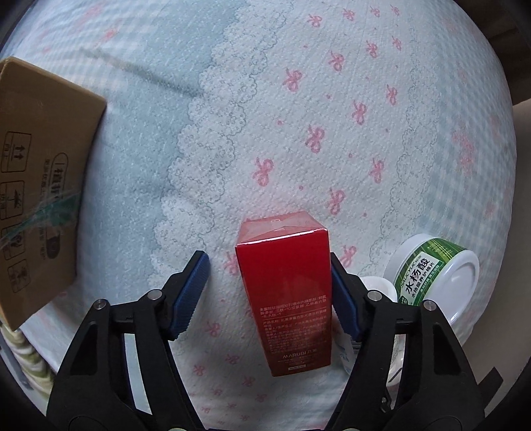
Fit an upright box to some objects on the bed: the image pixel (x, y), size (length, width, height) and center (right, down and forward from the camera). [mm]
1. red box: [284, 261]; [100, 39, 38]; [14, 51, 112] mm

